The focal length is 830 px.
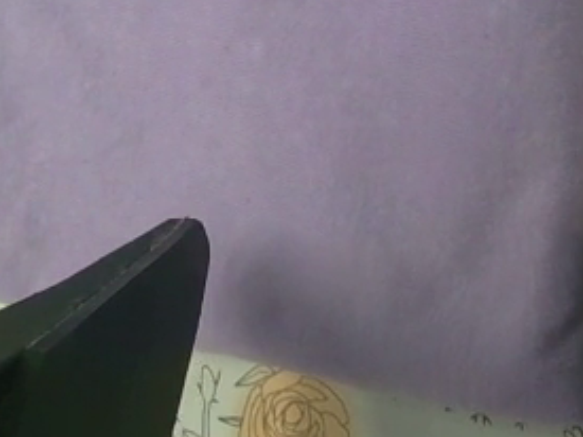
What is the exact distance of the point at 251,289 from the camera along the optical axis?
0.541 ft

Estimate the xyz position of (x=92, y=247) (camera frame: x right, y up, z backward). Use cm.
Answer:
(-4.2, -0.6, -18.5)

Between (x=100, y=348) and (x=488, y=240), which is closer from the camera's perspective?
(x=100, y=348)

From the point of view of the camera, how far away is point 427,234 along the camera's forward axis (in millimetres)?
145

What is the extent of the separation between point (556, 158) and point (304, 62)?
52 millimetres

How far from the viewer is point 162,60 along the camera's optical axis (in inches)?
6.94

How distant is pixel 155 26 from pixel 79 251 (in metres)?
0.051

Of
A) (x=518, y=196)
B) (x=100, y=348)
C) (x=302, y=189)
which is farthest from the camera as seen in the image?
(x=302, y=189)

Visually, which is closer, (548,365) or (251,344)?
(548,365)

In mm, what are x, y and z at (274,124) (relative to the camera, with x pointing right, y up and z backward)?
(-3, 18, -161)

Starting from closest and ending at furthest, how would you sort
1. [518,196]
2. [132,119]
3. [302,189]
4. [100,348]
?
1. [100,348]
2. [518,196]
3. [302,189]
4. [132,119]

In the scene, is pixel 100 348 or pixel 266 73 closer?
pixel 100 348

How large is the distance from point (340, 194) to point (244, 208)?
0.021m

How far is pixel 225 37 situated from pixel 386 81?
0.124ft

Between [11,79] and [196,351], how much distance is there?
0.244 ft

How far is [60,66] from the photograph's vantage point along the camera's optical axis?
0.190 m

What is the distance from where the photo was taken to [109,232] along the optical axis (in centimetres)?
18.3

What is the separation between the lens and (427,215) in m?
0.145

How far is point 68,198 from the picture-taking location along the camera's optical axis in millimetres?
188

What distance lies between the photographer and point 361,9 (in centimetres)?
15.0

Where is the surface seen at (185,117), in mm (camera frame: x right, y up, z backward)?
(-21, 21, -173)

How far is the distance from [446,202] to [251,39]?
0.170 feet

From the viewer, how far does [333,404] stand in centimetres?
17.7
